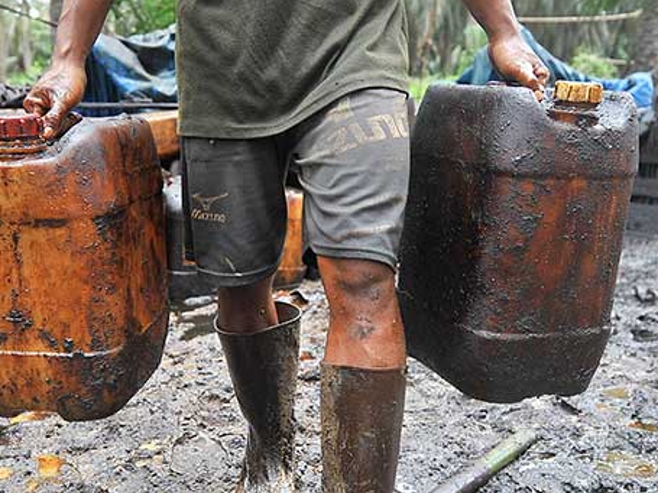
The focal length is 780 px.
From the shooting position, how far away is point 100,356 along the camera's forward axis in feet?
4.57

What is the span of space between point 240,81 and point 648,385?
85.3 inches

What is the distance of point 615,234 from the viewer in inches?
58.2

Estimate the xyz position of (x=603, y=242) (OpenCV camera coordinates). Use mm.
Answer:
(497, -5, 1455)

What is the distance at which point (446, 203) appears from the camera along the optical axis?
60.7 inches

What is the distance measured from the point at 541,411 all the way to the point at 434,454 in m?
0.56

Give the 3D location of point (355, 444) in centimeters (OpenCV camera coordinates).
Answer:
(4, 33, 128)

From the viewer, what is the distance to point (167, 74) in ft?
21.0

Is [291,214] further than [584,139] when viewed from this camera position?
Yes

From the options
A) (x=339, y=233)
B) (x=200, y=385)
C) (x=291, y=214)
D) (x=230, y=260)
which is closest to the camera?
(x=339, y=233)

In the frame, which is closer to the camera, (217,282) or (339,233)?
(339,233)

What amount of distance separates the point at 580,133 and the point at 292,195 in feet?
9.94

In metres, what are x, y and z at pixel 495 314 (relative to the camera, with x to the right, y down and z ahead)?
(0.30, 0.13, 1.45)

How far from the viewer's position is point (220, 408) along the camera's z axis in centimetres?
261

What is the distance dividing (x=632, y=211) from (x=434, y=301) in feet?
17.9

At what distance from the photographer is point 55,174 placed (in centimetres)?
132

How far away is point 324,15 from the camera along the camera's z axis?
1411mm

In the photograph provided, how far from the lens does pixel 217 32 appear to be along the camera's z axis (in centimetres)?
145

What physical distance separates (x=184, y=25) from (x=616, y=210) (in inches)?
34.6

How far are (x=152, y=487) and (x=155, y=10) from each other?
729cm

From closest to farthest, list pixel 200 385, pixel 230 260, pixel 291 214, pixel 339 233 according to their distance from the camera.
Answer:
pixel 339 233 < pixel 230 260 < pixel 200 385 < pixel 291 214

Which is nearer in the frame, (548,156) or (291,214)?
(548,156)

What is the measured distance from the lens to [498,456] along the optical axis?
82.9 inches
